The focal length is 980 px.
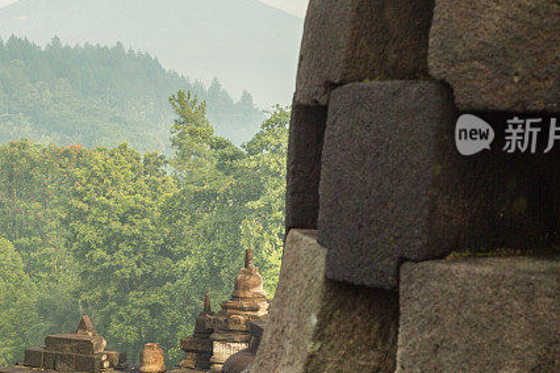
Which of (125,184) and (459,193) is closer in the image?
(459,193)

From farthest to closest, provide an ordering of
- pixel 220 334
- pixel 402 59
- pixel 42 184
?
pixel 42 184
pixel 220 334
pixel 402 59

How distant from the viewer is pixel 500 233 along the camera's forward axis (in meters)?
2.86

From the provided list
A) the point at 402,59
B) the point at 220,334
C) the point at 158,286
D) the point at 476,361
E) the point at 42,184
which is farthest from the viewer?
the point at 42,184

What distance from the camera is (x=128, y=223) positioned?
3448 cm

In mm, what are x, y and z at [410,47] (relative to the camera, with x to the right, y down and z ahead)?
(406, -432, 3047)

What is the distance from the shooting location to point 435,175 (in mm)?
2725

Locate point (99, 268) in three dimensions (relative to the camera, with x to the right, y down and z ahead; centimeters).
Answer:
(-616, 280, 3310)

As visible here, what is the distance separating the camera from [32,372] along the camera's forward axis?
14.8m

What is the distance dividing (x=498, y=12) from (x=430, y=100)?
303 millimetres

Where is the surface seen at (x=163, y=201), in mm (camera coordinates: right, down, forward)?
(-4238, 552, 35419)

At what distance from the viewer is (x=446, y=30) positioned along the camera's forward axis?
107 inches

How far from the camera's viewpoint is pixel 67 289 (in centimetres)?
3622

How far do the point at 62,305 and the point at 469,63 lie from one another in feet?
111

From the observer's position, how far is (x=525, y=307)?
2515 mm

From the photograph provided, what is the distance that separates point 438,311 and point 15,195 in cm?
4489

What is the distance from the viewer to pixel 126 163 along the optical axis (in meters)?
39.4

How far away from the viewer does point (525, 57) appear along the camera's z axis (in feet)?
8.46

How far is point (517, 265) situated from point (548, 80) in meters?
0.49

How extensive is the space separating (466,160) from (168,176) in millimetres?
39785

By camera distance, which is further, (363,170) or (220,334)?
(220,334)

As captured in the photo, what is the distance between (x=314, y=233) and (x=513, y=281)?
1043mm

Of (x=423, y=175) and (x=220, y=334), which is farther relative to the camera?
(x=220, y=334)
